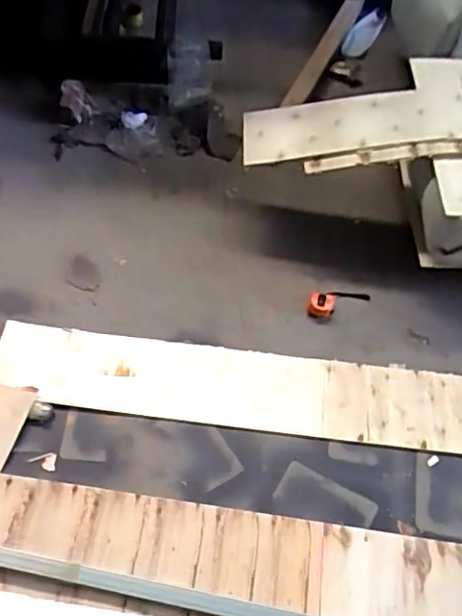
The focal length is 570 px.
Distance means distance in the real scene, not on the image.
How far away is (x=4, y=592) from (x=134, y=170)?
4.787 ft

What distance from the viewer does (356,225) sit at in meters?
1.903

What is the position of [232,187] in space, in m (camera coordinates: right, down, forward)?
(-0.004, -0.371, 2.010)

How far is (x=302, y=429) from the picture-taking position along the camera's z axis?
135.5 centimetres

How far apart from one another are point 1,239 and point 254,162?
2.534 feet

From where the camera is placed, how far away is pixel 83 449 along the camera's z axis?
1268 mm

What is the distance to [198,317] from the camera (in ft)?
5.135

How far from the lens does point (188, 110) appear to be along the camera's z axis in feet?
7.463

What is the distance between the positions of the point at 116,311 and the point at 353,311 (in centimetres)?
65.2

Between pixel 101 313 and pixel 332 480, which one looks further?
pixel 101 313

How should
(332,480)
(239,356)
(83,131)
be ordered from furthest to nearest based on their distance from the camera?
(83,131)
(239,356)
(332,480)

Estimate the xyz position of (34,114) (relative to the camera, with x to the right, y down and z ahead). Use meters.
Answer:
(-0.701, -0.656, 2.164)

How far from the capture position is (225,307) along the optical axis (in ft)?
5.253

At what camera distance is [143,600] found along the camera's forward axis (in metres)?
1.036

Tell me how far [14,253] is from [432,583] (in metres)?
1.408

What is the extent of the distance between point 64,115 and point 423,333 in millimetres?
1431

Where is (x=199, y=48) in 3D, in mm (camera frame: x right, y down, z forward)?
(-119, -842, 2177)

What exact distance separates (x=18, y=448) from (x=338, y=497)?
73.5 centimetres

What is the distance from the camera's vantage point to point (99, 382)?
139.5 centimetres

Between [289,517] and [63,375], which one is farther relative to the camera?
[63,375]

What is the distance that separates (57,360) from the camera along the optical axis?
1416 mm

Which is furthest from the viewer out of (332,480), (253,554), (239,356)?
(239,356)
